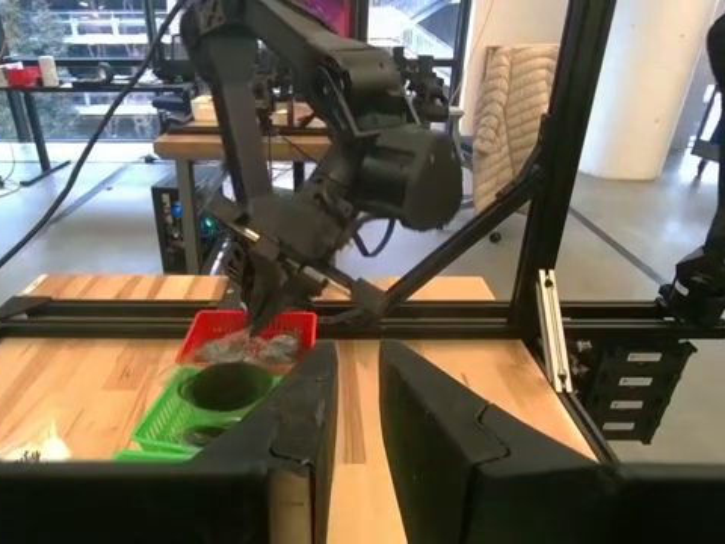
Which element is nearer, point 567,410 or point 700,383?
point 567,410

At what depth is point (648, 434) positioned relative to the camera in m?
0.77

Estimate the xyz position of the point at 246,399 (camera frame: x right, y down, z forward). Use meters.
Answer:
(-0.122, 0.134, 0.503)

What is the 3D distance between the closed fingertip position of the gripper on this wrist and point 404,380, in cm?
2.5

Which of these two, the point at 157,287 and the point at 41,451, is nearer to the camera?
the point at 41,451

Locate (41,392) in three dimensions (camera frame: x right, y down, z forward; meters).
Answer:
(-0.380, 0.142, 0.542)

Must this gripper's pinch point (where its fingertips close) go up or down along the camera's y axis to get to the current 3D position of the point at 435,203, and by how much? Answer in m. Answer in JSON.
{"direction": "up", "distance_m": 0.074}

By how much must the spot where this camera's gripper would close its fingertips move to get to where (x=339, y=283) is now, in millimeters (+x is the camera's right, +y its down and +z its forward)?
(-21, -10, 317)

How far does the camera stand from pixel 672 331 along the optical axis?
692 mm

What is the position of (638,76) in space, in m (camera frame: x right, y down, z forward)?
(2.136, -1.524, 3.997)

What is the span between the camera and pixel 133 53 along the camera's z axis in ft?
13.11

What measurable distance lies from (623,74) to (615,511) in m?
4.74

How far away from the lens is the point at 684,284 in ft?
2.34

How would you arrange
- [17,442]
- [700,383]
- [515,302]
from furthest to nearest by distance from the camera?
[700,383]
[515,302]
[17,442]

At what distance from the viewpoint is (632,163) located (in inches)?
168.47

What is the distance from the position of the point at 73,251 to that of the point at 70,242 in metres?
0.15

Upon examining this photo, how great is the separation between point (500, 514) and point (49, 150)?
5.29m

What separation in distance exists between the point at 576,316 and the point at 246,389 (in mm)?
480

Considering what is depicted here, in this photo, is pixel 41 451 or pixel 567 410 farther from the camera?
pixel 567 410

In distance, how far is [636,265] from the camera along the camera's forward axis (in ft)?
9.61

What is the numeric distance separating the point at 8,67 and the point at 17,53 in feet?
1.22

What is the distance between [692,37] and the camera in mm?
3850

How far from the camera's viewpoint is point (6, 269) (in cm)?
254.8

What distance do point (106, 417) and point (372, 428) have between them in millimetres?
293

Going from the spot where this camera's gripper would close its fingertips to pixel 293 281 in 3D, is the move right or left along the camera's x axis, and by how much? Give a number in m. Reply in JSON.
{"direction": "left", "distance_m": 0.061}

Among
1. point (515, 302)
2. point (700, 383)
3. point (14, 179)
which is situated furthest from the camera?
point (14, 179)

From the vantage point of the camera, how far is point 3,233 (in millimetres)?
3007
